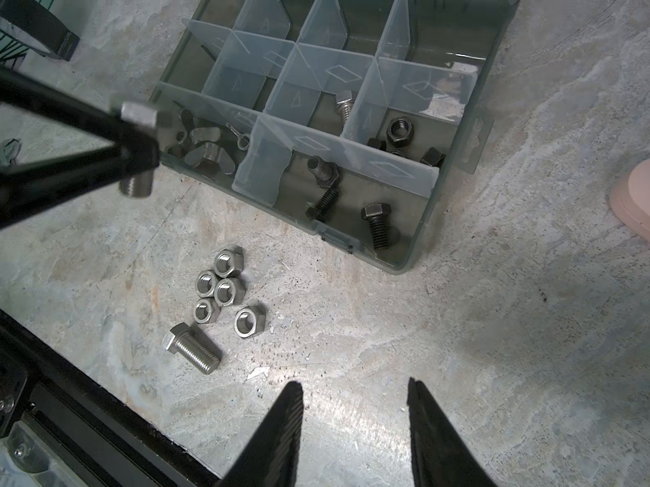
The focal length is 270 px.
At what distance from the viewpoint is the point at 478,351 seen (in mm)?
187

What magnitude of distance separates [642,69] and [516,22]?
3.92 inches

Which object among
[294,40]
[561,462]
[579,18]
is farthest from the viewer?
[294,40]

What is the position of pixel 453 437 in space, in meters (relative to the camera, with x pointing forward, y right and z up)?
(0.063, 0.031, -0.043)

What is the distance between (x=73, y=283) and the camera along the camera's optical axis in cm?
35.7

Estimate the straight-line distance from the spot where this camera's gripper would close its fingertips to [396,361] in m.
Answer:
0.126

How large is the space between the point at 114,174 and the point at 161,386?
0.704ft

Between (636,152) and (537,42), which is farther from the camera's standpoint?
(537,42)

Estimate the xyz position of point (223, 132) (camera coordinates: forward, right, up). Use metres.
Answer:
(0.313, -0.109, 0.114)

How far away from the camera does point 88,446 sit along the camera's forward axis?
295 millimetres

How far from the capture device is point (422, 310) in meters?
0.206

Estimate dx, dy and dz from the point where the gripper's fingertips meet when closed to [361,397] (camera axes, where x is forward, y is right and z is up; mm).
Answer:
(116, 20, -62)

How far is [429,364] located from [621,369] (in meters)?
0.117

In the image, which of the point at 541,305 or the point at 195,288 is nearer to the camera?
the point at 541,305

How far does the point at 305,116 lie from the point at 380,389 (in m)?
0.235

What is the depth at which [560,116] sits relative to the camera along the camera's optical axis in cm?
19.4

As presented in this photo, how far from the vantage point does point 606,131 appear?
18.1 centimetres

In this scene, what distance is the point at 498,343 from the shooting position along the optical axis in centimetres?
18.3

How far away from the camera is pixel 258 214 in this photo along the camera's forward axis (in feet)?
0.917

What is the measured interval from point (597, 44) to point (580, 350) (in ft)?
0.726

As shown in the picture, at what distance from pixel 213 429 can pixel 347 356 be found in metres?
0.137

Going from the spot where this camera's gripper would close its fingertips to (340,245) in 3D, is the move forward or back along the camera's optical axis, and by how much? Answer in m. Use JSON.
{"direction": "forward", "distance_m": 0.099}

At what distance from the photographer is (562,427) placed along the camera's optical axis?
16.2 cm

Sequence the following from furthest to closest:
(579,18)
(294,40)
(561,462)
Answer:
(294,40) → (579,18) → (561,462)

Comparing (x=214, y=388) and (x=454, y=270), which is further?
(x=214, y=388)

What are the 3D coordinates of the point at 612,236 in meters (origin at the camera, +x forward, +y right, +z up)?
(0.169, 0.197, 0.004)

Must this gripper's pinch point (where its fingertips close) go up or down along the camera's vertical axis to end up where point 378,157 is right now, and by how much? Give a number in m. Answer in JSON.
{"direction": "up", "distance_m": 0.105}
